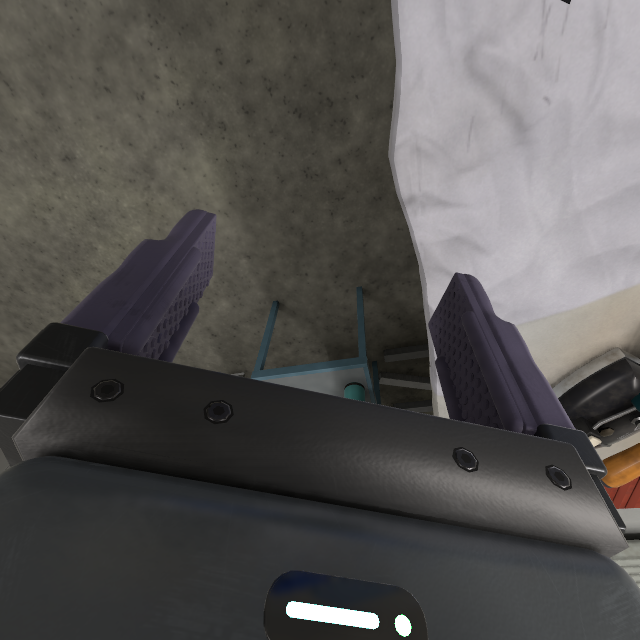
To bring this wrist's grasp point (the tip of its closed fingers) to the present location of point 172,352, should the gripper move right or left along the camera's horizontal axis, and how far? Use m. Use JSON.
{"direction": "left", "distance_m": 0.049}

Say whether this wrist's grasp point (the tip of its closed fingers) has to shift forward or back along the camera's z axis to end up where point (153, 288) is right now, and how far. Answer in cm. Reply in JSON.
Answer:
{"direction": "back", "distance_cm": 5.5}

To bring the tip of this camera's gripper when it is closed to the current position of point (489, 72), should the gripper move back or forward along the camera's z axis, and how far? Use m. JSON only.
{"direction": "forward", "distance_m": 0.173}

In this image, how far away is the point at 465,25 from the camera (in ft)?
1.013

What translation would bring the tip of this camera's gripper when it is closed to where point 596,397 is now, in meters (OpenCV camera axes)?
(0.372, 0.125, 0.353)

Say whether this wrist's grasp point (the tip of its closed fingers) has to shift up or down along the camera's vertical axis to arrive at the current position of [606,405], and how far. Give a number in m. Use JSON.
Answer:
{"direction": "down", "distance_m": 0.135}

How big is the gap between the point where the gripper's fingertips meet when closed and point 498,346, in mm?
69

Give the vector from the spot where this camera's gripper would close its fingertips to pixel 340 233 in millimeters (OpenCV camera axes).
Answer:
(66, -279, 1129)

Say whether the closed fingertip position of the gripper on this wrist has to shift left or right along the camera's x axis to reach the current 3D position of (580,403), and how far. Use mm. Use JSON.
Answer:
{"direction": "right", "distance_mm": 359}

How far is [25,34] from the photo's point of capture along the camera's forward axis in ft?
3.247

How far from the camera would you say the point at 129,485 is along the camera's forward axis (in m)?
0.049

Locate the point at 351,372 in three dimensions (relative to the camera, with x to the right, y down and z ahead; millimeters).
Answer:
(93, 155, 1097)

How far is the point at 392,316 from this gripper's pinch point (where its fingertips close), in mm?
1360

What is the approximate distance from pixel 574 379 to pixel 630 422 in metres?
0.092

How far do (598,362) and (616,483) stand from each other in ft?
0.522

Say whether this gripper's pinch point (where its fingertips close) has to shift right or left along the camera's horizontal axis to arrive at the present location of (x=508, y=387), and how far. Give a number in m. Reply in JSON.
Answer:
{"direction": "right", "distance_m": 0.046}

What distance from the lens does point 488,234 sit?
41.7cm

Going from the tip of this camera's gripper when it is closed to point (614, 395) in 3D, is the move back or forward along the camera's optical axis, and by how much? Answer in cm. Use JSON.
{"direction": "forward", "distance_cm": 34.3}

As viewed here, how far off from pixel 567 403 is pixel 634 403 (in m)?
0.074

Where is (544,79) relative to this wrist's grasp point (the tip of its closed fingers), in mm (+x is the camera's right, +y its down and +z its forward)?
(193, -192, 173)
